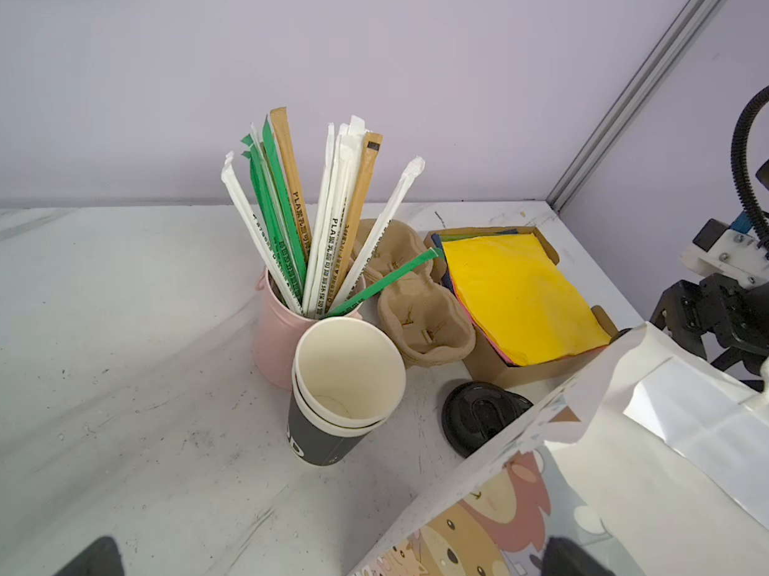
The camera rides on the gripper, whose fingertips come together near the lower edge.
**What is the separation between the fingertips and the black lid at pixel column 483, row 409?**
39.3 centimeters

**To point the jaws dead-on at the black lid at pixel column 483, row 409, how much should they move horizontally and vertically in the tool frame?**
15.6 centimeters to the right, then 19.4 centimeters down

